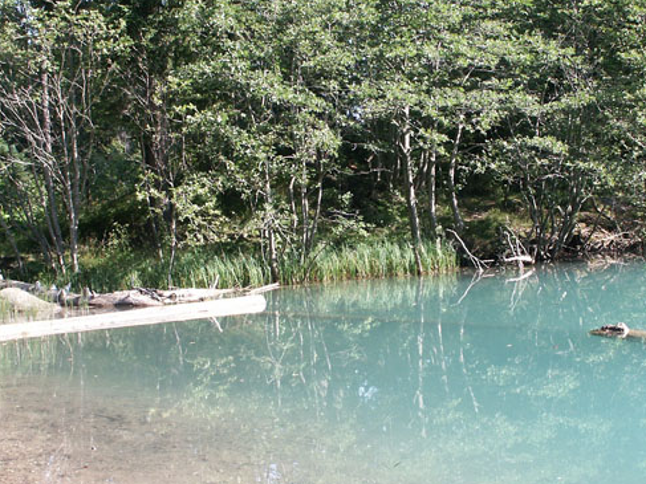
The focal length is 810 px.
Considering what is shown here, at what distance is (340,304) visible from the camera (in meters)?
12.8

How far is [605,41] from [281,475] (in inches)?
516

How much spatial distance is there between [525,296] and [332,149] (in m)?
4.13

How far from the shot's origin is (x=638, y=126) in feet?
48.8

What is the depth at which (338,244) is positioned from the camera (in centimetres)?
1638

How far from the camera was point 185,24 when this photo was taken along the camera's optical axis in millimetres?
14166

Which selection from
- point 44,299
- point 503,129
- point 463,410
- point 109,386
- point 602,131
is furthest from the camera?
point 503,129

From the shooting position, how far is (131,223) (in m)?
18.5

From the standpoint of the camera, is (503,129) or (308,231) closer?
(308,231)

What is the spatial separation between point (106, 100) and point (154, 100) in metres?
1.36

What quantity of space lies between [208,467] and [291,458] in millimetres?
563

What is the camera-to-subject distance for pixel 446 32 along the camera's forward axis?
14755 mm

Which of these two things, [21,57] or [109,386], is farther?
[21,57]

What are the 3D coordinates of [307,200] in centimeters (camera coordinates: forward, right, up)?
(1564, -30, 79)

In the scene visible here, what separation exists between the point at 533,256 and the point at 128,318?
9.13m

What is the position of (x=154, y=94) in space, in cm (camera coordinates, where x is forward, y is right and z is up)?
(1517, -309, 272)

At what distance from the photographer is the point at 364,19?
46.8ft

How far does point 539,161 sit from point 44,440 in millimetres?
10869

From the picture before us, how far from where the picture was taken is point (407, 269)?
15810 millimetres

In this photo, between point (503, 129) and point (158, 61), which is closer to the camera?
point (158, 61)

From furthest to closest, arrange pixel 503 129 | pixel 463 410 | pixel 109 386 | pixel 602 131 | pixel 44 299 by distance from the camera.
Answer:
pixel 503 129, pixel 602 131, pixel 44 299, pixel 109 386, pixel 463 410

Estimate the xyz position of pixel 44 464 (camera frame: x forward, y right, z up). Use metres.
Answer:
(5.74, -1.90, -1.52)

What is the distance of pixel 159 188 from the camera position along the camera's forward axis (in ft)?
50.1
